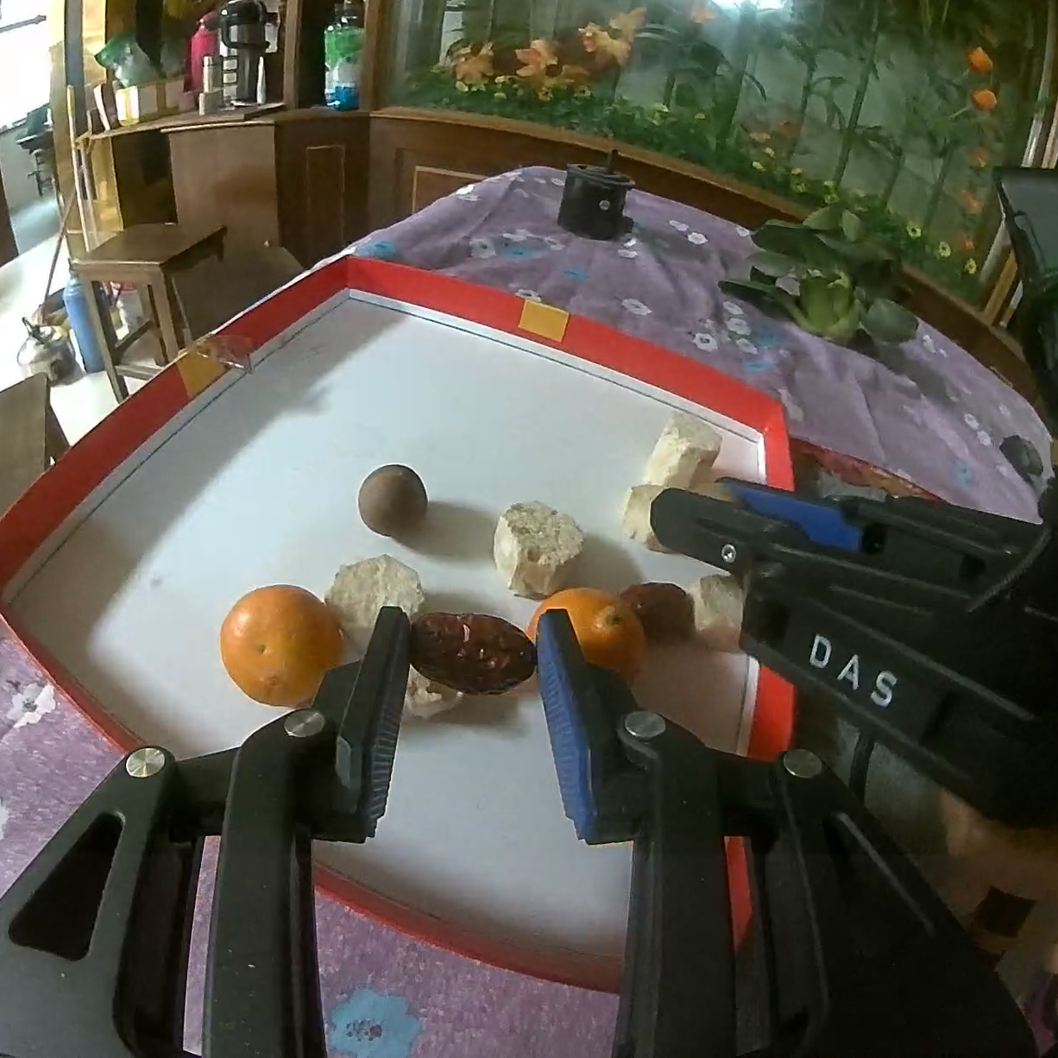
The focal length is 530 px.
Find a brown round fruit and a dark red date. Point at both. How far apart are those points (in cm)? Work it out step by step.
Brown round fruit: pixel (393, 500), depth: about 17.2 cm
Dark red date: pixel (474, 655), depth: about 11.6 cm
Difference across the image: about 4.3 cm
Depth difference = 17.2 - 11.6 = 5.6 cm
Distance = sqrt(difference across the image^2 + depth difference^2) = sqrt(4.3^2 + 5.6^2) = 7.1 cm
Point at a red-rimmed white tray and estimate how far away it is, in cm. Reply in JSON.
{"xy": [547, 321], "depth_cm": 27.0}
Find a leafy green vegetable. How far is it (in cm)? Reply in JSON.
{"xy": [828, 282], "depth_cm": 33.8}
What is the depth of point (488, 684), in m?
0.12
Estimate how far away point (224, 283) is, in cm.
106.3
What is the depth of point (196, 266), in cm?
107.4
